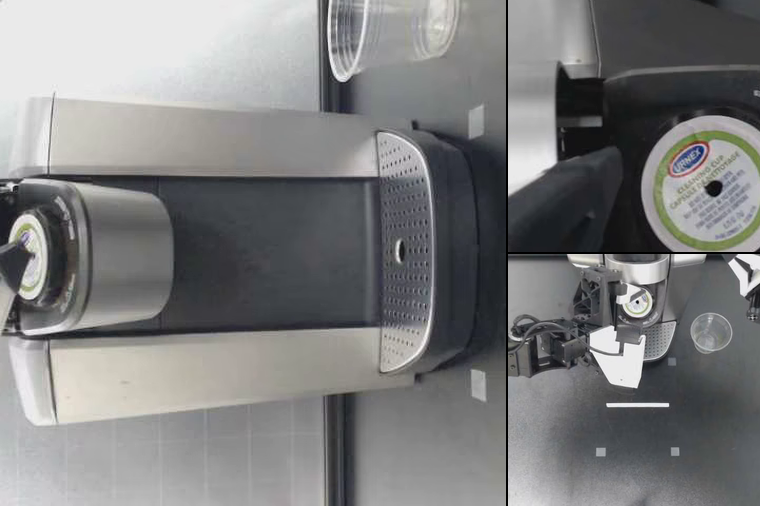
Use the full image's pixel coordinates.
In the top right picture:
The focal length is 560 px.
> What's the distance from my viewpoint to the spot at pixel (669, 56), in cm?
28.9 cm
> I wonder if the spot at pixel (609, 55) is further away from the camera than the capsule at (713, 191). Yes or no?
yes
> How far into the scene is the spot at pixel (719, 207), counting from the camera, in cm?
19.3 cm
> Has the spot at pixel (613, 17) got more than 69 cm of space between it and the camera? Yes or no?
no
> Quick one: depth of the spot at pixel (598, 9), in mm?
276 mm
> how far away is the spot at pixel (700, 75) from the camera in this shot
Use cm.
20.3 cm
